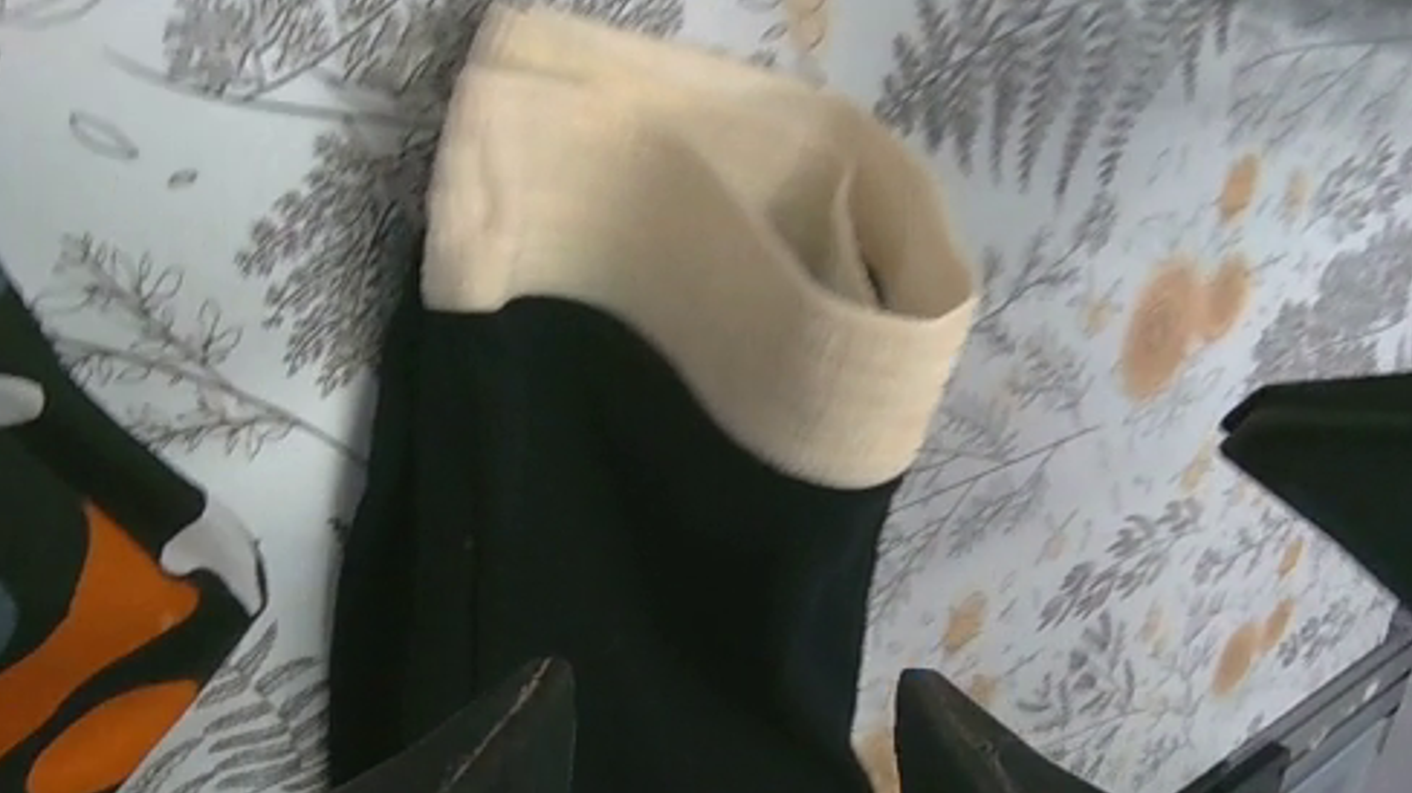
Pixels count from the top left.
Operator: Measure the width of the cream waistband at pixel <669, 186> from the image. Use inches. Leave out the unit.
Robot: 3.3
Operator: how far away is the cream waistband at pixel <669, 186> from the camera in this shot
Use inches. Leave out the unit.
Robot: 7.3
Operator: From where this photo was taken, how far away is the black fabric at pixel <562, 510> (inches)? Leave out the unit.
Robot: 8.4
